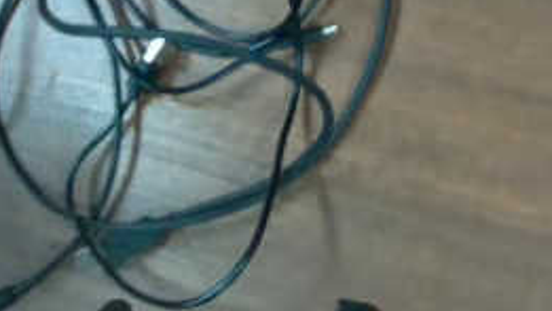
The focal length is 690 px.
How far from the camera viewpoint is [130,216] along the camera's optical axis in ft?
1.08

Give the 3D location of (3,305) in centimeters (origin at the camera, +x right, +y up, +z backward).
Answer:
(-13.4, -7.3, -33.7)

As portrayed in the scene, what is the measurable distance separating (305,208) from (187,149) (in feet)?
0.21

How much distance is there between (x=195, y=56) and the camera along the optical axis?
1.088ft

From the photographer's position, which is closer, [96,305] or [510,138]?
[510,138]

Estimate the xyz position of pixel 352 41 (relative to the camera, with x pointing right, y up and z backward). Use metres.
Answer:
(0.035, 0.053, -0.316)

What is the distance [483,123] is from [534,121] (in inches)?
0.81

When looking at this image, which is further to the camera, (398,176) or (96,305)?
(96,305)

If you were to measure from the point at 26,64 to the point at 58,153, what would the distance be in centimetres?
5.2

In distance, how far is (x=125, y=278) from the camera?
12.85 inches

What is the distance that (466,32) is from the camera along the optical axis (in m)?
0.30

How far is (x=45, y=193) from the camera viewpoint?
0.34 m

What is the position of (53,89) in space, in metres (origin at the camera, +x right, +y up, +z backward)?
(-0.114, 0.034, -0.347)

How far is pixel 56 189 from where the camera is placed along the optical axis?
0.34 meters

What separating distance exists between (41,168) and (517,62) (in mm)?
232

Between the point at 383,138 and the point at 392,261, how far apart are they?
53 millimetres

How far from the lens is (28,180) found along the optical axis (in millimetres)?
342

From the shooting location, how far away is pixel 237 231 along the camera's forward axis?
1.040 feet

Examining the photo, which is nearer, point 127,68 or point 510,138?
point 510,138

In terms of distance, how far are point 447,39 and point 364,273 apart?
0.358ft

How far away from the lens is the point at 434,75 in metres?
0.31
